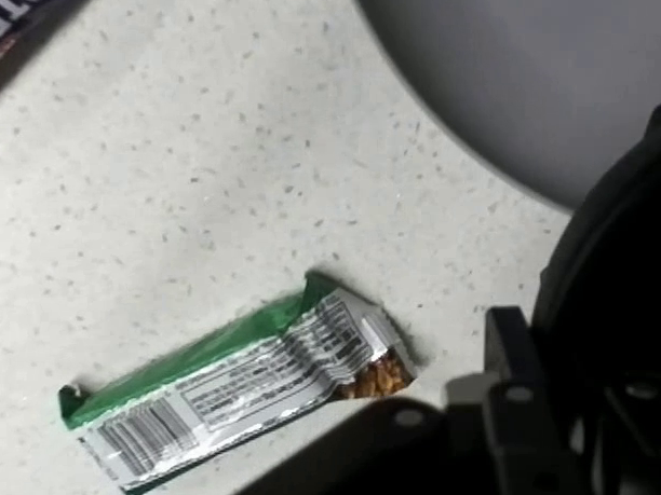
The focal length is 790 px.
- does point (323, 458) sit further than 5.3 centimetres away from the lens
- Yes
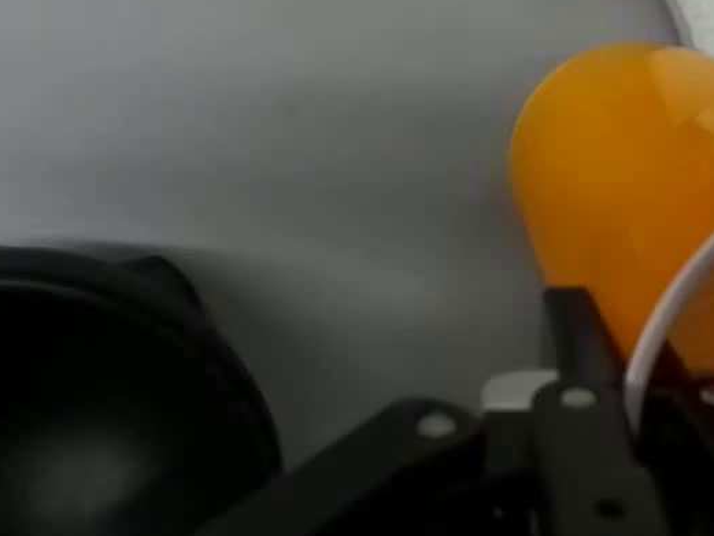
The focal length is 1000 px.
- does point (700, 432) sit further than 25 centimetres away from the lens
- No
